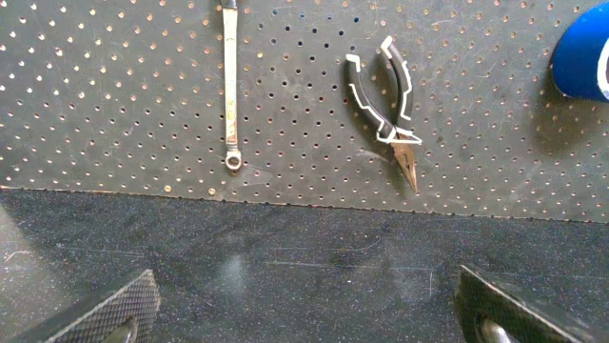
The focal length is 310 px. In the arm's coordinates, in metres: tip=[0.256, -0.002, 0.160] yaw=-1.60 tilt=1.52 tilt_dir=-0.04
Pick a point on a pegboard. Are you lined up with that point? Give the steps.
Pegboard: at (112, 72)
Where the gripper would land if lowered vertically: below the image
Offset right in the image ≈ -0.195 m
Offset up in the image ≈ 0.247 m
Image right, in the arm's axes = (cos(yaw), sin(yaw)) = (cos(-1.60), sin(-1.60)) = (-0.029, -1.000)
Image up, in the arm's axes = (-sin(yaw), cos(yaw)) = (1.000, -0.029)
Move = offset right * image right + offset up * image up = -0.195 * (-0.029, -1.000) + 0.247 * (1.000, -0.029) = (0.253, 0.188) m
New position = tip + move = (0.256, -0.002) + (0.253, 0.188) = (0.509, 0.186) m
Length of the move = sqrt(0.253^2 + 0.188^2) = 0.315 m
Lined up (within 0.02 m)? 0.315 >= 0.02, so no
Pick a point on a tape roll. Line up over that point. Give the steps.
Tape roll: at (580, 60)
Where the gripper would land if lowered vertically: below the image
Offset right in the image ≈ 0.254 m
Offset up in the image ≈ 0.240 m
Image right, in the arm's axes = (cos(yaw), sin(yaw)) = (cos(-1.60), sin(-1.60)) = (-0.029, -1.000)
Image up, in the arm's axes = (-sin(yaw), cos(yaw)) = (1.000, -0.029)
Move = offset right * image right + offset up * image up = 0.254 * (-0.029, -1.000) + 0.240 * (1.000, -0.029) = (0.233, -0.261) m
New position = tip + move = (0.256, -0.002) + (0.233, -0.261) = (0.489, -0.263) m
Length of the move = sqrt(0.233^2 + (-0.261)^2) = 0.350 m
Already lined up (within 0.02 m)? 0.350 >= 0.02, so no
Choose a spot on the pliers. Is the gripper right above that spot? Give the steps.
Pliers: at (394, 134)
Where the gripper would land if lowered vertically: below the image
Offset right in the image ≈ 0.102 m
Offset up in the image ≈ 0.246 m
Image right, in the arm's axes = (cos(yaw), sin(yaw)) = (cos(-1.60), sin(-1.60)) = (-0.029, -1.000)
Image up, in the arm's axes = (-sin(yaw), cos(yaw)) = (1.000, -0.029)
Move = offset right * image right + offset up * image up = 0.102 * (-0.029, -1.000) + 0.246 * (1.000, -0.029) = (0.243, -0.109) m
New position = tip + move = (0.256, -0.002) + (0.243, -0.109) = (0.499, -0.111) m
Length of the move = sqrt(0.243^2 + (-0.109)^2) = 0.266 m
Lined up (within 0.02 m)? 0.266 >= 0.02, so no
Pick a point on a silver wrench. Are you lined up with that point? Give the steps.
Silver wrench: at (233, 143)
Where the gripper would land if lowered vertically: below the image
Offset right in the image ≈ -0.072 m
Offset up in the image ≈ 0.247 m
Image right, in the arm's axes = (cos(yaw), sin(yaw)) = (cos(-1.60), sin(-1.60)) = (-0.029, -1.000)
Image up, in the arm's axes = (-sin(yaw), cos(yaw)) = (1.000, -0.029)
Move = offset right * image right + offset up * image up = -0.072 * (-0.029, -1.000) + 0.247 * (1.000, -0.029) = (0.249, 0.065) m
New position = tip + move = (0.256, -0.002) + (0.249, 0.065) = (0.505, 0.063) m
Length of the move = sqrt(0.249^2 + 0.065^2) = 0.257 m
Lined up (within 0.02 m)? 0.257 >= 0.02, so no
